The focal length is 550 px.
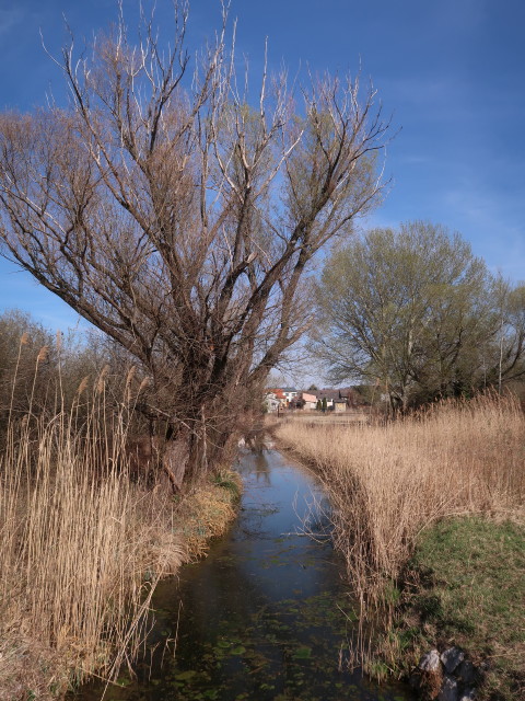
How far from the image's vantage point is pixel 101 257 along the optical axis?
277 inches

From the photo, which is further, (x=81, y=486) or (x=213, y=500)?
(x=213, y=500)

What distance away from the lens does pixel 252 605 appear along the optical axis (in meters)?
5.73

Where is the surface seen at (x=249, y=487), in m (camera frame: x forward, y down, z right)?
(13.86, 3.47, -0.32)

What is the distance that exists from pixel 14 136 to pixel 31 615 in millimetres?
5847

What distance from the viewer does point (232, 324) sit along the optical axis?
26.9 feet

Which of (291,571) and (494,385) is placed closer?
(291,571)

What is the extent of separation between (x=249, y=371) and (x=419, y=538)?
15.3 ft

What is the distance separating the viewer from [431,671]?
3961 millimetres

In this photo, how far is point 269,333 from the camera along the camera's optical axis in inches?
351

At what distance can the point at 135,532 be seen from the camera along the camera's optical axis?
5336mm

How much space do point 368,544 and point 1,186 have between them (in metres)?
6.51

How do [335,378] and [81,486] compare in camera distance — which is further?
[335,378]

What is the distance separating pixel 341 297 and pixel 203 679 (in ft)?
63.7

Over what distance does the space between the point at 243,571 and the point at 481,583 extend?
3166 millimetres

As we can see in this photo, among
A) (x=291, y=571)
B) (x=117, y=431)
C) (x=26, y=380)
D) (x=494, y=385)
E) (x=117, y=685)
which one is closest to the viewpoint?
(x=117, y=685)

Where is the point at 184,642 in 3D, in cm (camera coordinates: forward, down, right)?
(482, 256, -69)

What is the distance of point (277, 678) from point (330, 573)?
8.51 ft

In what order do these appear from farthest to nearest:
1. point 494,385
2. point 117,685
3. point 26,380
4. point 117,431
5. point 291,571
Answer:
1. point 494,385
2. point 26,380
3. point 291,571
4. point 117,431
5. point 117,685

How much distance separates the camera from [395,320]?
72.9 ft

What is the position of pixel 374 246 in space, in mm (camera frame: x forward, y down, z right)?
(22125, -4174, 4527)

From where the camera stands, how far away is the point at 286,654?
15.1 feet

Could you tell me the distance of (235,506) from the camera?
36.0 feet
